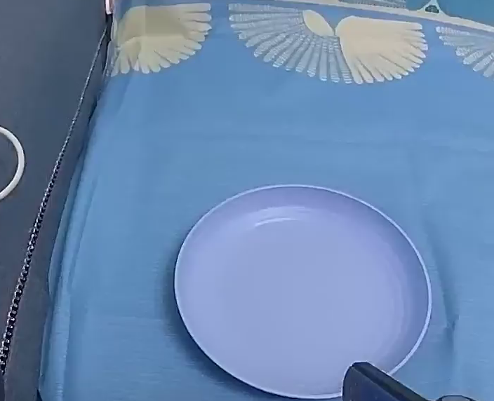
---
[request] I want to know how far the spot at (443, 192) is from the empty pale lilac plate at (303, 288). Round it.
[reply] Close to 20 cm.
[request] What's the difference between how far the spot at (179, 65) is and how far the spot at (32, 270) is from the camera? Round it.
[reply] Something like 27 cm.
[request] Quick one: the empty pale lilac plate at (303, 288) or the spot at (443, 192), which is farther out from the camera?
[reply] The spot at (443, 192) is the more distant one.
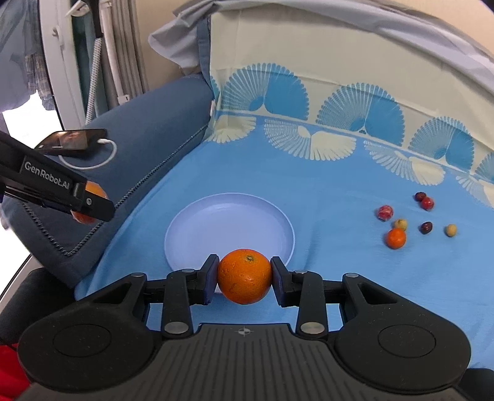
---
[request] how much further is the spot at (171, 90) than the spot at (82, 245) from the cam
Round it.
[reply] The gap is 28 cm.
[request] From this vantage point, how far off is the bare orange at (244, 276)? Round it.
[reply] Roughly 12 cm.
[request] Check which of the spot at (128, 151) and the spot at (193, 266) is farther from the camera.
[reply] It would be the spot at (128, 151).
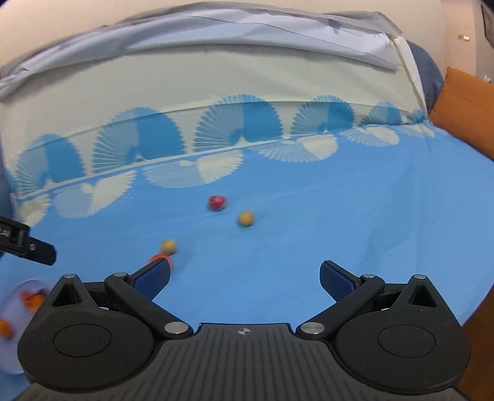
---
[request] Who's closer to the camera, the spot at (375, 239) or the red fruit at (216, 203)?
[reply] It looks like the spot at (375, 239) is nearer.
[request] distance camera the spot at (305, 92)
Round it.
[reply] Roughly 66 cm from the viewpoint.
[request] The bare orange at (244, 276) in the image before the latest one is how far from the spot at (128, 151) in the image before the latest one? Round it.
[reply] Close to 38 cm.
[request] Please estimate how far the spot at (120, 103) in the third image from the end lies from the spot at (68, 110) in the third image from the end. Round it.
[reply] Around 9 cm, point to point.
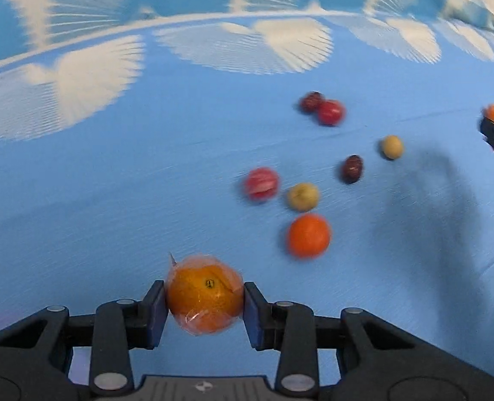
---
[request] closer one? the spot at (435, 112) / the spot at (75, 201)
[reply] the spot at (75, 201)
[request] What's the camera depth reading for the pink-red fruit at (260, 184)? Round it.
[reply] Its depth is about 28 cm.
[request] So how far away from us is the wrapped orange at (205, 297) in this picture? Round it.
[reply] About 12 cm.
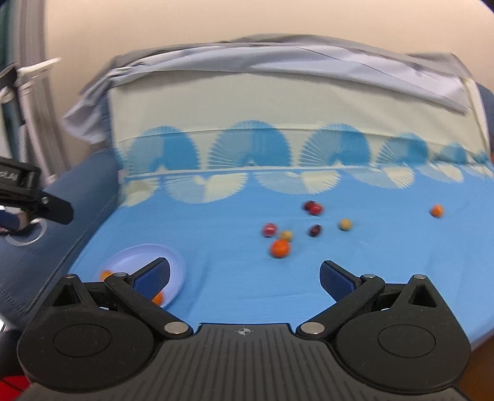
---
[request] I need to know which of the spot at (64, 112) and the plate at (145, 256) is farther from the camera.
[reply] the spot at (64, 112)
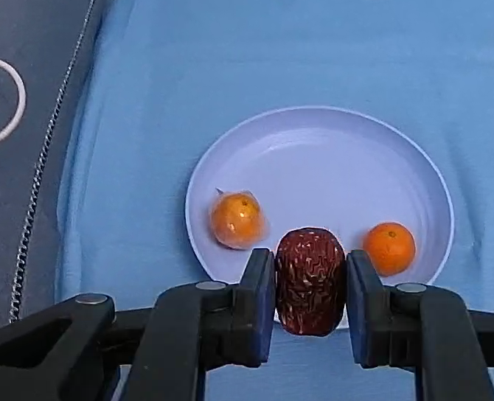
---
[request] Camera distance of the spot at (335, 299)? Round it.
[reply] 14 cm from the camera.
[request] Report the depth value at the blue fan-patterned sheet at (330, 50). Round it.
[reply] Looks like 55 cm.
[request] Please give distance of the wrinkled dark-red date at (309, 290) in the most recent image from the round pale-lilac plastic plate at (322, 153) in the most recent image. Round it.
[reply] I'd say 33 cm.
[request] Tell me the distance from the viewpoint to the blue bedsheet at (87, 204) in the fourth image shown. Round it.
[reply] It's about 27 cm away.
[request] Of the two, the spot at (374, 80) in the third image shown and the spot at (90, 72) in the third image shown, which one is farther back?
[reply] The spot at (374, 80) in the third image shown sits farther back.
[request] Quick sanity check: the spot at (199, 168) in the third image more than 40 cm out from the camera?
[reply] yes
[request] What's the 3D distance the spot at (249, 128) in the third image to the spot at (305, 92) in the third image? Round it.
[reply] The distance is about 22 cm.
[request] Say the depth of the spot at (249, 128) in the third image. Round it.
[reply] The camera is 66 cm from the spot at (249, 128) in the third image.
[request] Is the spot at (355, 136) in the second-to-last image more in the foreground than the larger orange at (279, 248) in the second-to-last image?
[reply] no
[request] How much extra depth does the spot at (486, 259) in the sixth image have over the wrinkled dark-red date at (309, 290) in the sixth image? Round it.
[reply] It's 26 cm farther away.
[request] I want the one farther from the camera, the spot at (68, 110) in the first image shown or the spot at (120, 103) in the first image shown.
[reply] That would be the spot at (120, 103) in the first image shown.
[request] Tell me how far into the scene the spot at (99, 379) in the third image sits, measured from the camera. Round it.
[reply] That's 3 cm.
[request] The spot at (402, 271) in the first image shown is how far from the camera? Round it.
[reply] Depth: 42 cm.
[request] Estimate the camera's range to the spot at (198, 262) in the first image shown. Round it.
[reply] That's 42 cm.
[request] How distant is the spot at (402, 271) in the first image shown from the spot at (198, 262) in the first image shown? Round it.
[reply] Estimated: 17 cm.
